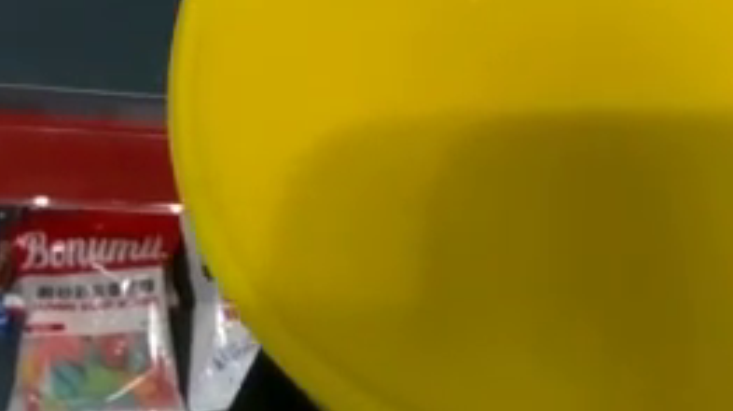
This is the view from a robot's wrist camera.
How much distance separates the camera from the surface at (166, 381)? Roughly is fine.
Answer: 0.74 m
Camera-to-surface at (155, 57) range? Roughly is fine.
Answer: 0.39 m
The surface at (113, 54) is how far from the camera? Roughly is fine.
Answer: 0.39 m
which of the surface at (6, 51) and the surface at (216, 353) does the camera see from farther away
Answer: the surface at (216, 353)
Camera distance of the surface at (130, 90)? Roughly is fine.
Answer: 0.38 m
